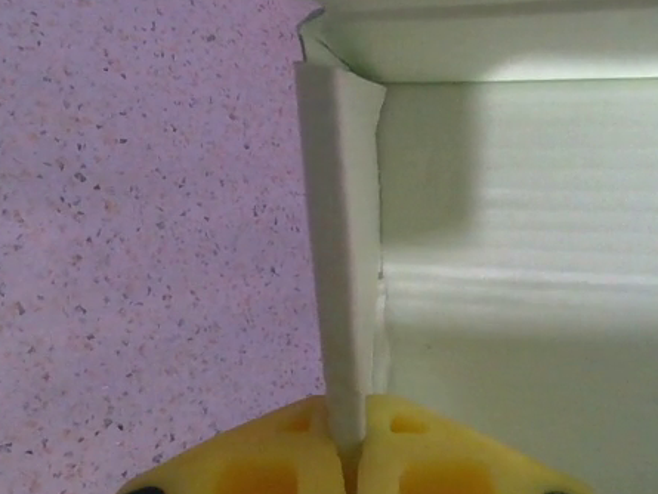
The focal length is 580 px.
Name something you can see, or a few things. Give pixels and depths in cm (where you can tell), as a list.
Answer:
- paper box [581, 232]
- speckled counter [65, 232]: 21.7 cm

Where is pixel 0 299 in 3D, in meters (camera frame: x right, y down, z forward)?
(-0.109, 0.017, 0.194)

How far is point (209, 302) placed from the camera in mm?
266

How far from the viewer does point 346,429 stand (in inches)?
3.00

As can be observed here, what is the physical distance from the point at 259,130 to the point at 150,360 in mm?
145

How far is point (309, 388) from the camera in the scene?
1.017 feet

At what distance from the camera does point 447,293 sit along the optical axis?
10.5 centimetres

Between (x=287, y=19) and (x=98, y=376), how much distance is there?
0.256 metres

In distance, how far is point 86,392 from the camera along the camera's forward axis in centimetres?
21.1

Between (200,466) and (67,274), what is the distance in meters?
0.166

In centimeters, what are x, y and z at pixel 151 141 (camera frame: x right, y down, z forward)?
(-8.0, -4.8, 25.9)

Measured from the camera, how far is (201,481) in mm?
67

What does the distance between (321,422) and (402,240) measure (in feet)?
0.123

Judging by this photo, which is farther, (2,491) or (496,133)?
(2,491)

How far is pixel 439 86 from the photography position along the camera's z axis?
0.327 ft

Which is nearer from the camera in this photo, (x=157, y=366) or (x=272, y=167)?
(x=157, y=366)

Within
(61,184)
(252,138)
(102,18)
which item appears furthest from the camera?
(252,138)

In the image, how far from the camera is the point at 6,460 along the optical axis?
0.186 meters
